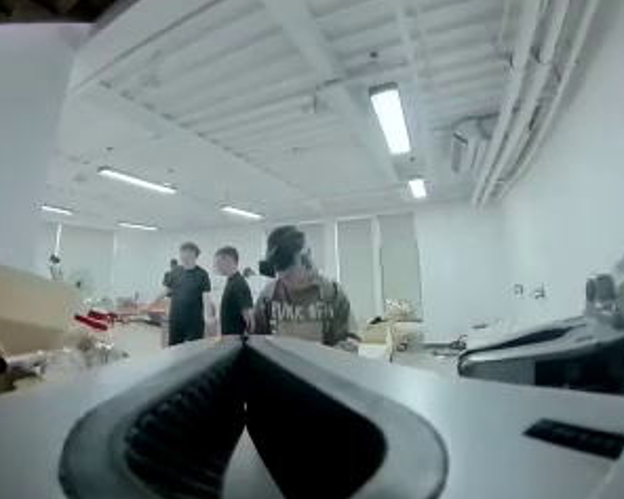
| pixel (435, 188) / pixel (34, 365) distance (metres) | 5.14 |
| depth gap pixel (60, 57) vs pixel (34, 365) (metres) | 0.41 |
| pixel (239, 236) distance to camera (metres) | 5.36 |
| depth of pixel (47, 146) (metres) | 1.14 |
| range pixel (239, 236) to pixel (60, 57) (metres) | 4.32 |
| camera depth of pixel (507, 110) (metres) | 2.15 |
